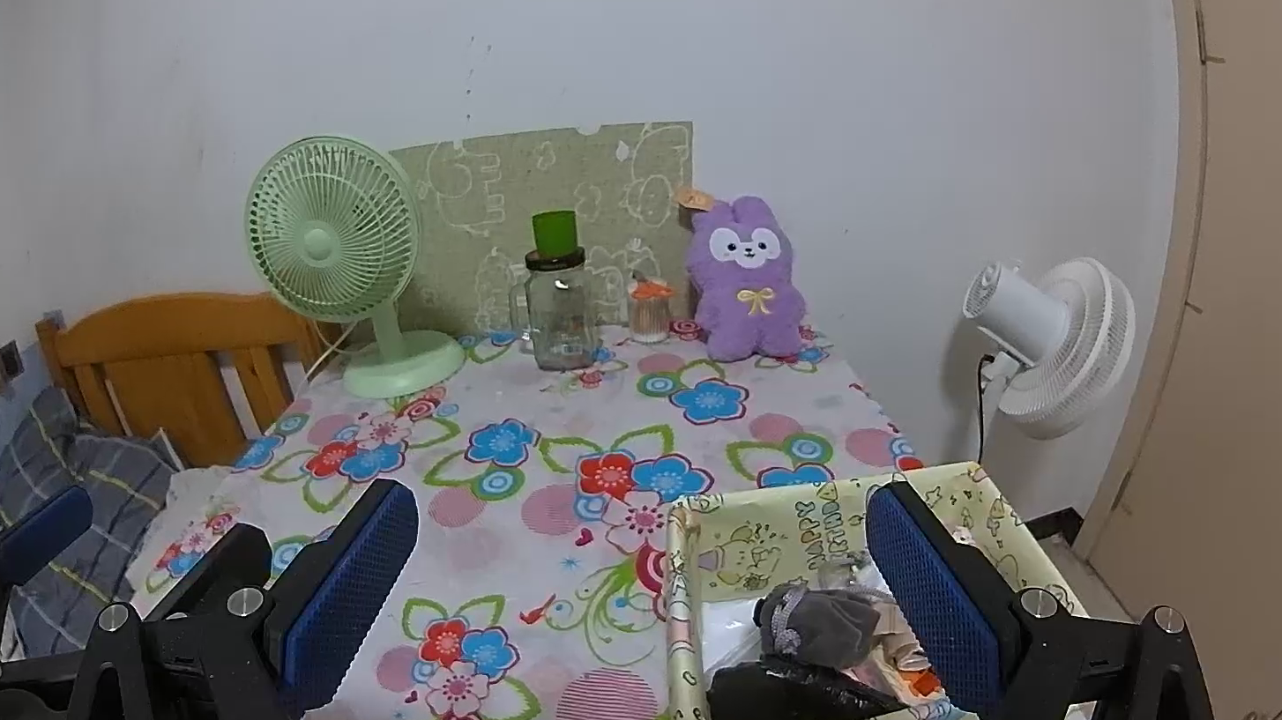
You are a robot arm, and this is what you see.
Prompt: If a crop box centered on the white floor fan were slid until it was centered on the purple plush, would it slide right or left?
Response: left

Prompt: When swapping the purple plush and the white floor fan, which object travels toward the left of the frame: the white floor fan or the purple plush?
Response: the white floor fan

